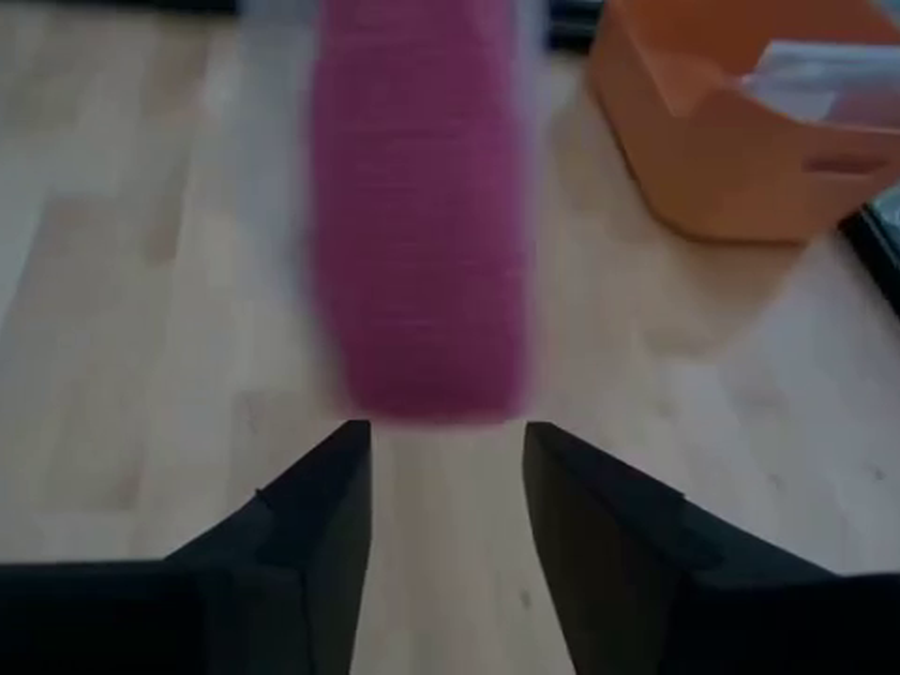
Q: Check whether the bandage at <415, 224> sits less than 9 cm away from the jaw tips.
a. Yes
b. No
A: a
